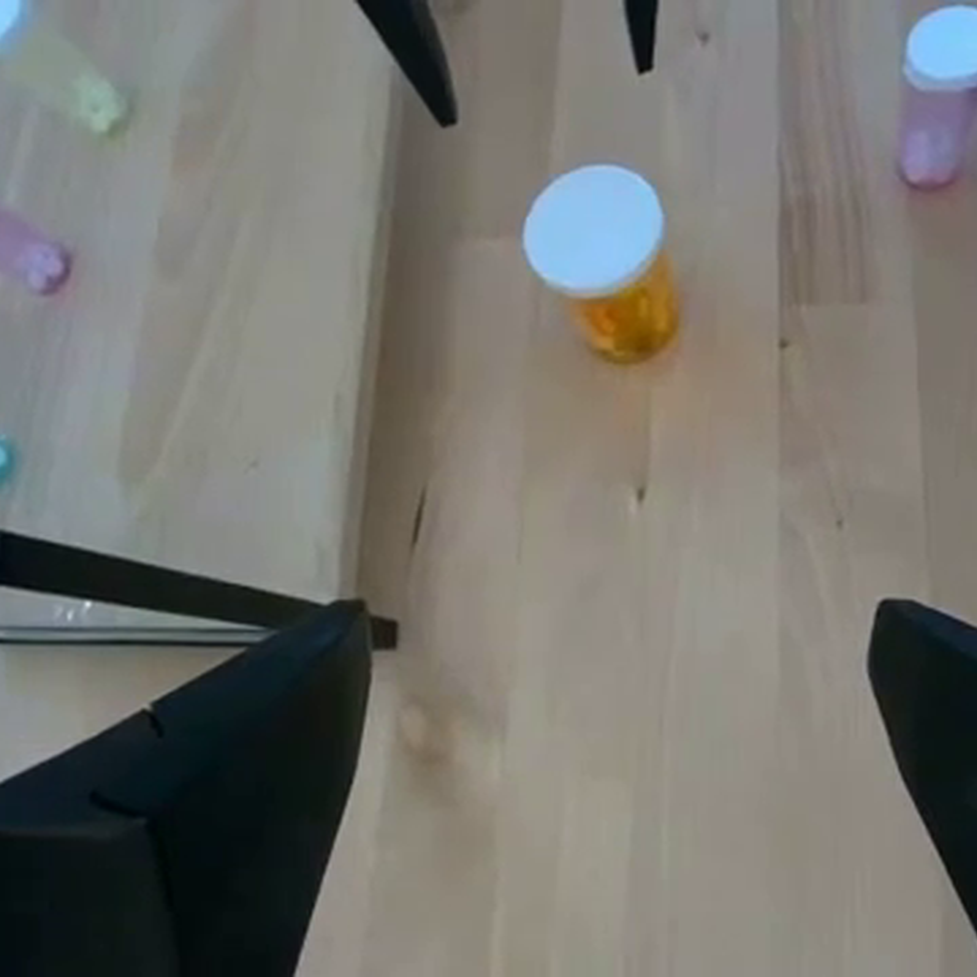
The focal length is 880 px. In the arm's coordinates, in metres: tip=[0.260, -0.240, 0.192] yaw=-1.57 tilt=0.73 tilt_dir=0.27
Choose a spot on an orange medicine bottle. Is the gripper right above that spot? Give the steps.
Orange medicine bottle: at (603, 259)
Spot straight below the gripper: (708, 753)
Gap right in the picture ≈ -0.018 m
Gap up in the picture ≈ 0.147 m
Picture right, in the arm's axes = (cos(yaw), sin(yaw)) = (cos(-1.57), sin(-1.57)) = (0.001, -1.000)
Picture up, in the arm's axes = (-sin(yaw), cos(yaw)) = (1.000, 0.001)
Move = gap right × picture right + gap up × picture up = -0.018 × (0.001, -1.000) + 0.147 × (1.000, 0.001) = (0.147, 0.018) m
Goal = tip + move = (0.260, -0.240) + (0.147, 0.018) = (0.407, -0.222) m
Length of the move = √(0.147² + 0.018²) = 0.148 m
Lined up (within 0.02 m)? 0.148 ≥ 0.02, so no
